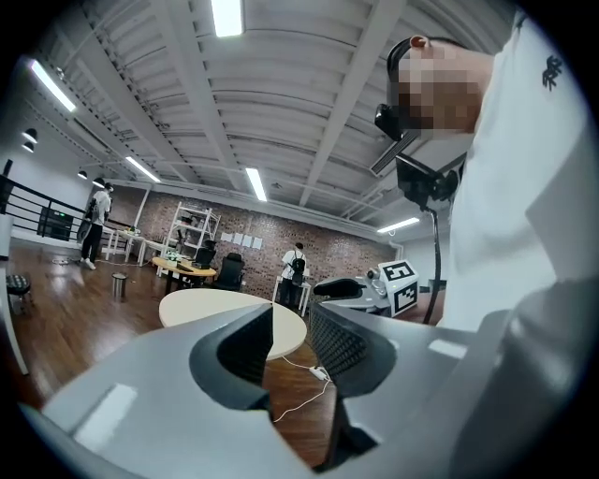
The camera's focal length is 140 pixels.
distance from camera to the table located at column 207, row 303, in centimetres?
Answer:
Roughly 72.1 centimetres.
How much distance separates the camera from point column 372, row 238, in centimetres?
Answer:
Roughly 302.9 centimetres.
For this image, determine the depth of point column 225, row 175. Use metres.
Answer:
Roughly 2.531 metres.
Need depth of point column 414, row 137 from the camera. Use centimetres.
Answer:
Roughly 88.7 centimetres.
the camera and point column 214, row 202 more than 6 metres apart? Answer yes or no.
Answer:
No.
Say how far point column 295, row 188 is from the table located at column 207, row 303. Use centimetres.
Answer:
Roughly 232.4 centimetres.
